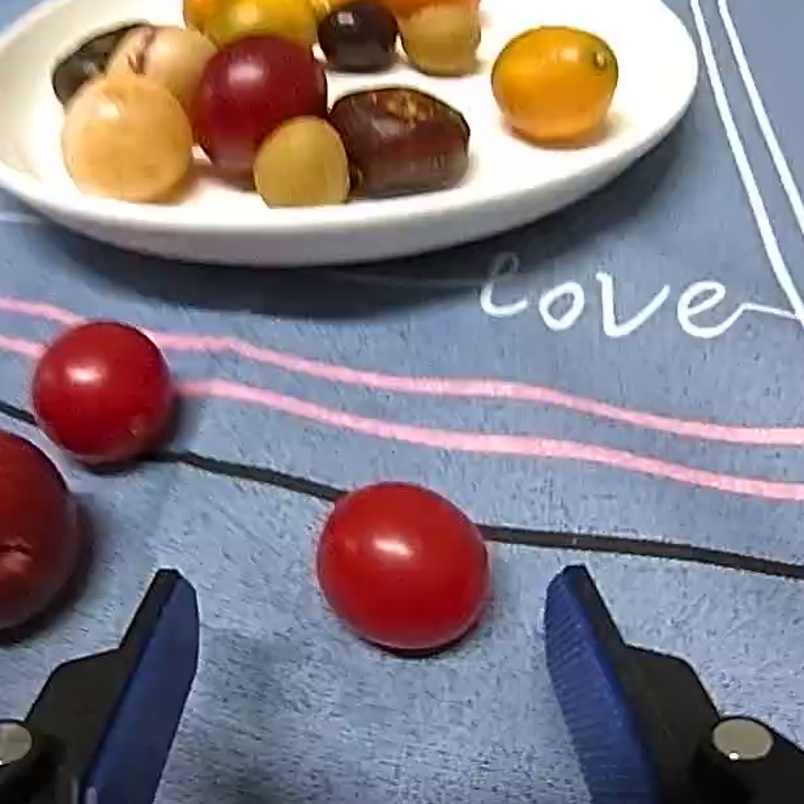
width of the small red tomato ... 31 millimetres
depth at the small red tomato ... 129 millimetres
